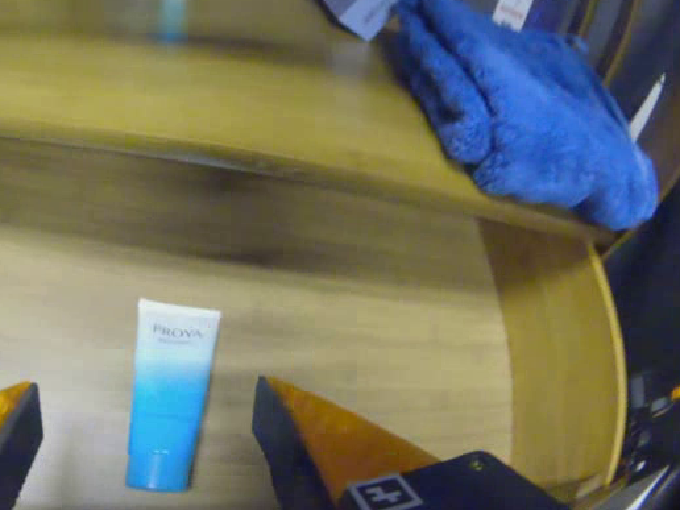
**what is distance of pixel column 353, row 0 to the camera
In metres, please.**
roughly 0.301 metres

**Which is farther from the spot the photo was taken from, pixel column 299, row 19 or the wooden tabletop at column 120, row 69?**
pixel column 299, row 19

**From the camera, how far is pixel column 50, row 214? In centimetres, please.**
roughly 28.0 centimetres

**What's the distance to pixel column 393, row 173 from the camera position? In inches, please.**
roughly 8.0 inches

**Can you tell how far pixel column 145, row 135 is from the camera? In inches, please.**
roughly 6.1 inches

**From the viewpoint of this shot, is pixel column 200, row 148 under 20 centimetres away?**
yes

